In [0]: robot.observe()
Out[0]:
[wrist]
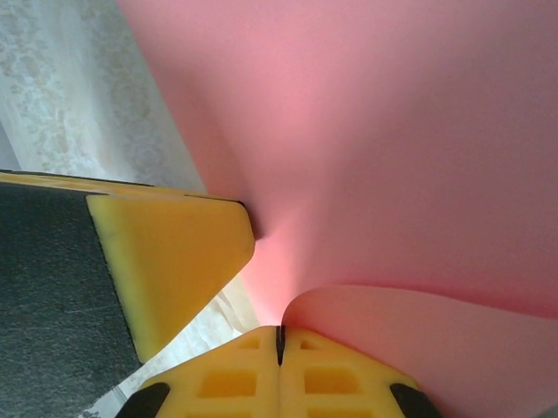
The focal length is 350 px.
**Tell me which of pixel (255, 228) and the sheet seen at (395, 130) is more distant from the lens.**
Pixel (255, 228).

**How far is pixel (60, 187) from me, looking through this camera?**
Approx. 66 mm.

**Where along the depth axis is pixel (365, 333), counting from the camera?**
Approx. 77 mm.

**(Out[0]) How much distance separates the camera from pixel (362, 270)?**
Approx. 73 mm.

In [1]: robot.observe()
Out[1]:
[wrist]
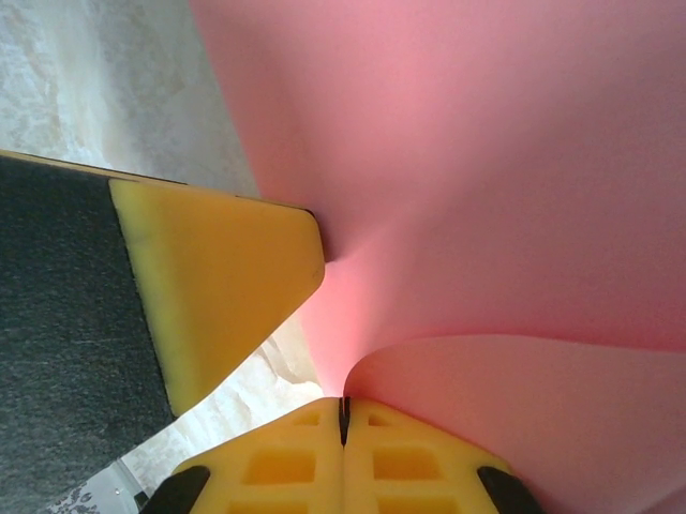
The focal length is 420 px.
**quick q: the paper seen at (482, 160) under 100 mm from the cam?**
Yes.

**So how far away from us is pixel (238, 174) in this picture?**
Approx. 106 mm.

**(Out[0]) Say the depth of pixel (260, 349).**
Approx. 77 mm.

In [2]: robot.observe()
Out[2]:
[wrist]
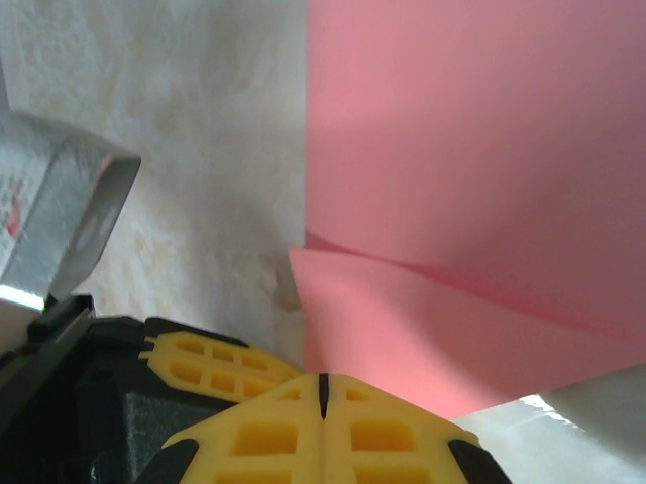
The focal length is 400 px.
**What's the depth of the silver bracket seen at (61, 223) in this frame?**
Approx. 93 mm.

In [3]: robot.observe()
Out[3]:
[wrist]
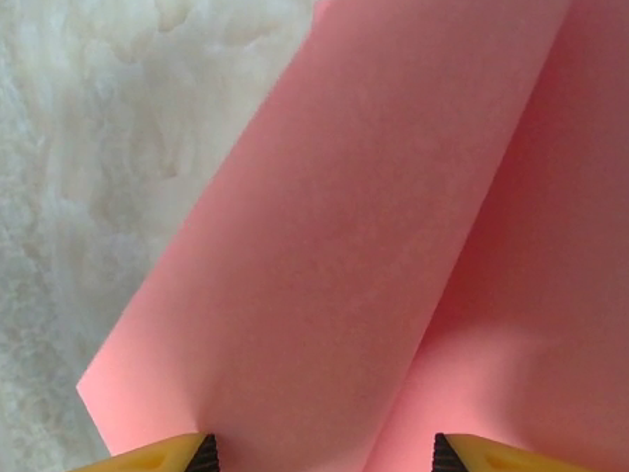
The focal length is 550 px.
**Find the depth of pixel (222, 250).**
Approx. 98 mm.

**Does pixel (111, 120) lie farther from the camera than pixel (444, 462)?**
Yes.

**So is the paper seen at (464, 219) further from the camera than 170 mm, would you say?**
No.

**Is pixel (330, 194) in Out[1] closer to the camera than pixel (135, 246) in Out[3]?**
Yes.

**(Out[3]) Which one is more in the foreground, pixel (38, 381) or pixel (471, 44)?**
Pixel (471, 44).

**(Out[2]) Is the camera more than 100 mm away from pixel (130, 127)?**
Yes.

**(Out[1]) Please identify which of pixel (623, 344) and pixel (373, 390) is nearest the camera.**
Pixel (623, 344).

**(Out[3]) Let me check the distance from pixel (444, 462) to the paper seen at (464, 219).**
Approx. 38 mm.

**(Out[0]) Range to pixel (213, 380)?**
Approx. 69 mm.

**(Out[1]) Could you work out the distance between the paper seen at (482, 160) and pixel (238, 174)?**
Approx. 66 mm.

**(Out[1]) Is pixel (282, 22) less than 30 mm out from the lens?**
No.

